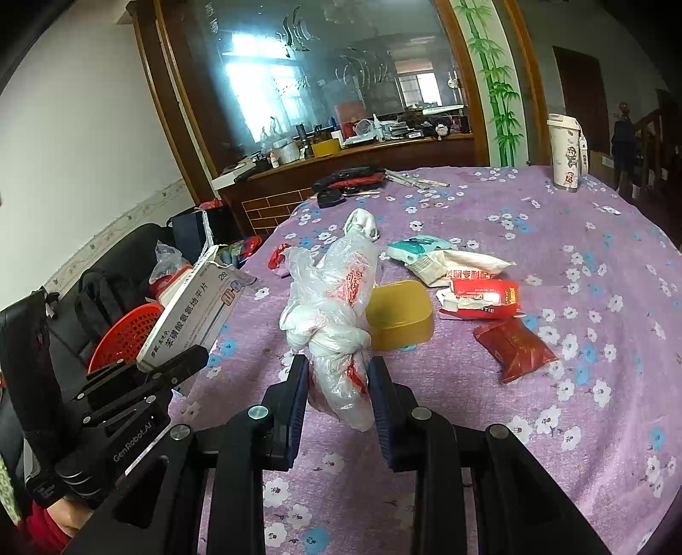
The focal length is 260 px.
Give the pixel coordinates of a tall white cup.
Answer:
(564, 149)

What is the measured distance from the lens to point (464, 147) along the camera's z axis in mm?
711

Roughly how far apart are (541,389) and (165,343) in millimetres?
295

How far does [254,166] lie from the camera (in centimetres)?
107.0

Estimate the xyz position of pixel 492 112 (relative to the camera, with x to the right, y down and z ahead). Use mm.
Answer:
(597, -694, 685)

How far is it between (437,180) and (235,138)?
3.832ft

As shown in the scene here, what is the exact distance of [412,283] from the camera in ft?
0.862

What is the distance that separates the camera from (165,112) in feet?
3.244

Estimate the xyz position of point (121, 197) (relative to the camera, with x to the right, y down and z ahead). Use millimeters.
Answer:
(-1261, -571, 1066)

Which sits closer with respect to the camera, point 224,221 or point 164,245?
point 164,245

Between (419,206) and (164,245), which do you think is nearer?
(419,206)

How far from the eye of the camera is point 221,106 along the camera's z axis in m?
1.077

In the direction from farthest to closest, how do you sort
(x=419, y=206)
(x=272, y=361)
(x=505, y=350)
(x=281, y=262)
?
(x=419, y=206)
(x=281, y=262)
(x=272, y=361)
(x=505, y=350)

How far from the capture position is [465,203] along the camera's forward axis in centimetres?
45.3

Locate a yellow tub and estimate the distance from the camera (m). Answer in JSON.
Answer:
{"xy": [400, 316], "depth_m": 0.233}

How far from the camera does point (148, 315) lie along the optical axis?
40.5 cm

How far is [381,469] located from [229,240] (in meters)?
1.346

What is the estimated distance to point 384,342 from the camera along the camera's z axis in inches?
9.31

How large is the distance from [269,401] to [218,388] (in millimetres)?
215
